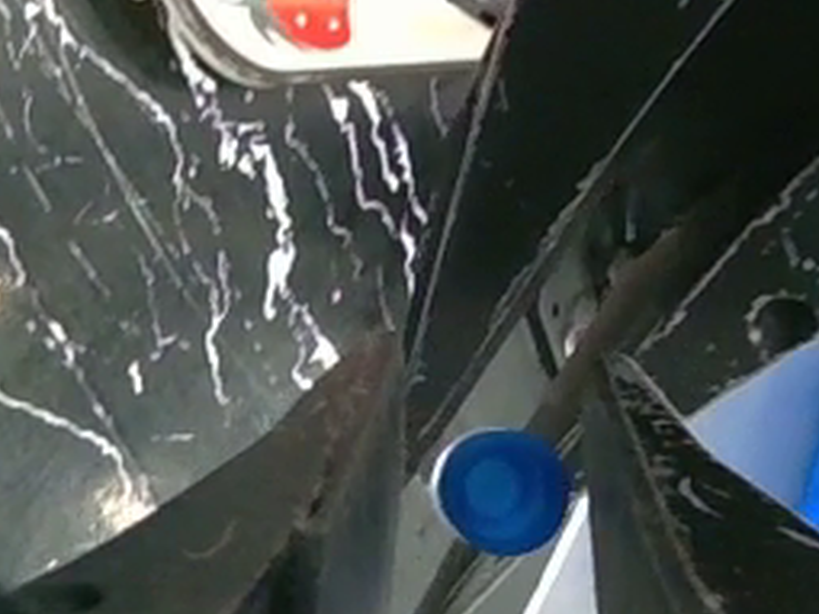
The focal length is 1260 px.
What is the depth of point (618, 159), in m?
0.152
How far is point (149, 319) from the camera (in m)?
0.333
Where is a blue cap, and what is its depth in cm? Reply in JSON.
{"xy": [499, 483], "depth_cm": 13.2}
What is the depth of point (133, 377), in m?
0.329
